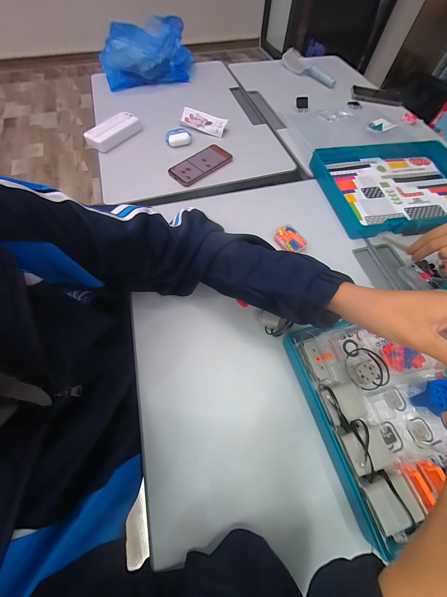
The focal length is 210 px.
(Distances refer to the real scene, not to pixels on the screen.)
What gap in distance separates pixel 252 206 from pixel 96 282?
385 mm

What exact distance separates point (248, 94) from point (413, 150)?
538mm

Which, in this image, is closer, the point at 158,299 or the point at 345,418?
the point at 345,418

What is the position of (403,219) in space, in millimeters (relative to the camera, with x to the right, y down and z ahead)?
(369, -162, 441)

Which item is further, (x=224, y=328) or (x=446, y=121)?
(x=446, y=121)

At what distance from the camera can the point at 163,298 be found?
0.395m

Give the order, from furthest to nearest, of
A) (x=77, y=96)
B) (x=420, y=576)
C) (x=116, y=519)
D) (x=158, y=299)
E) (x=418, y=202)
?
(x=77, y=96), (x=418, y=202), (x=158, y=299), (x=116, y=519), (x=420, y=576)

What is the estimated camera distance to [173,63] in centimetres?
67.5

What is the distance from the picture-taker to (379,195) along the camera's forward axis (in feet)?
1.709

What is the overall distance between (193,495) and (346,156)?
2.566ft

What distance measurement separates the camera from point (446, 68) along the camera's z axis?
1428 mm

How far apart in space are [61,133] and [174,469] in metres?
2.149

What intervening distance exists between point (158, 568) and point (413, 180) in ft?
2.928

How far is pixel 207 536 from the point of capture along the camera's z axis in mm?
262

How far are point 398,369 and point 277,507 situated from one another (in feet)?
0.826

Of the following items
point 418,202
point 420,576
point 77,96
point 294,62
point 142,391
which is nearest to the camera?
point 420,576

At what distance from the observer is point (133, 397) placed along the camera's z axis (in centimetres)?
33.9

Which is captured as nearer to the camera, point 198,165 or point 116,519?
point 116,519

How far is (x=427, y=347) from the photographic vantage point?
0.589ft

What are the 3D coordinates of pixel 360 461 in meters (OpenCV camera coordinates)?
(0.165, 0.196, 0.259)

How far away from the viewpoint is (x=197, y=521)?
26.8cm

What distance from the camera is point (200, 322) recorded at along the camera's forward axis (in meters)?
0.385

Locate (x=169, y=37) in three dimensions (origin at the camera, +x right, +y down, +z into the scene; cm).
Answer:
(-16.8, -81.1, 66.8)
